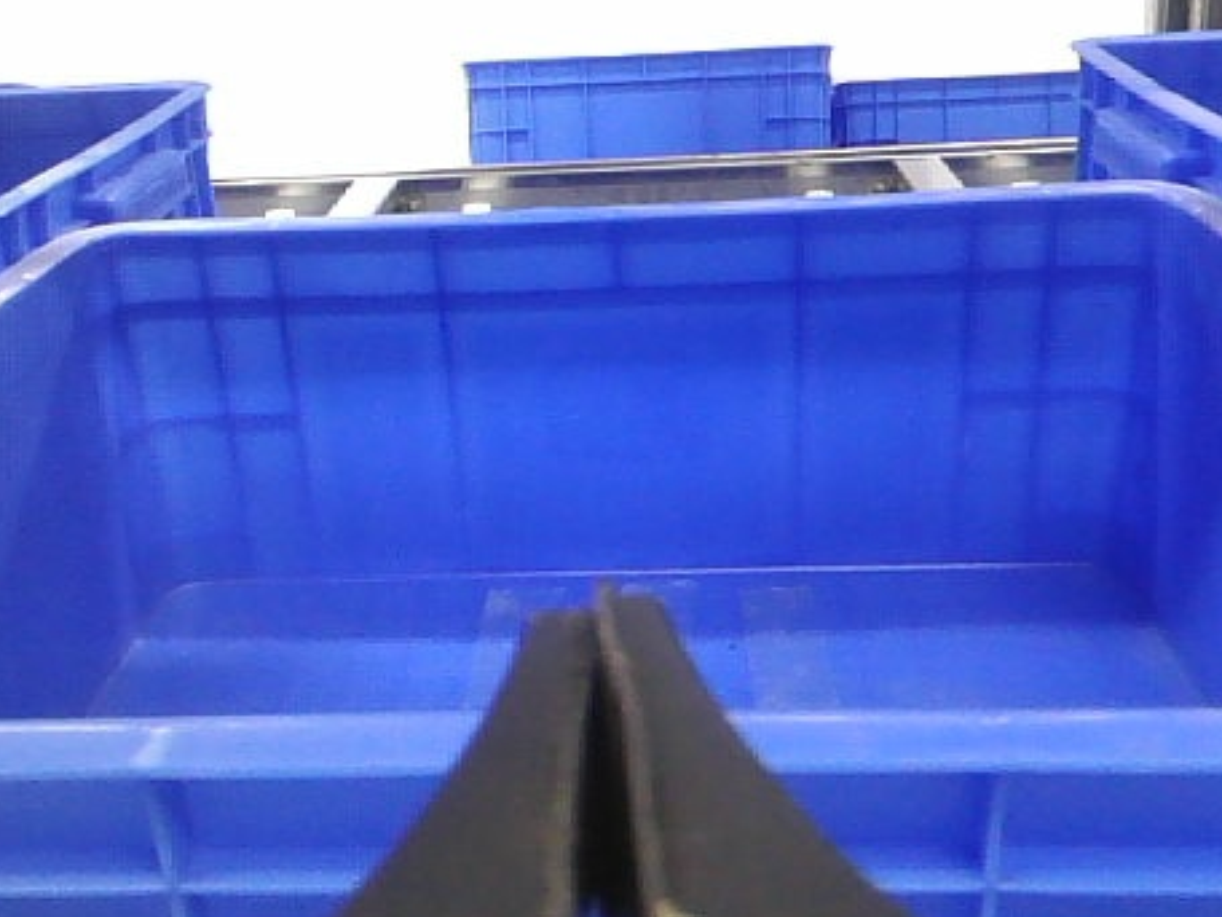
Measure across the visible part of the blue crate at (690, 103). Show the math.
Physical span ≈ 41.9 cm
Edges: (469, 114), (828, 96)
Span in the image = √((828 − 469)² + (114 − 96)²) = 359 px
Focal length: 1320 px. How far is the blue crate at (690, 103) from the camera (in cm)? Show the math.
Distance = focal length × physical span / span in the image = 1320 × 41.9 / 359 = 154.1 cm
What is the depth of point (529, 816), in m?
0.080
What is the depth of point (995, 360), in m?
0.513
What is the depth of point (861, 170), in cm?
117.2
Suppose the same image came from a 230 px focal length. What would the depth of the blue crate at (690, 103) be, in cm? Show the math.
Distance = focal length × physical span / span in the image = 230 × 41.9 / 359 = 26.8 cm
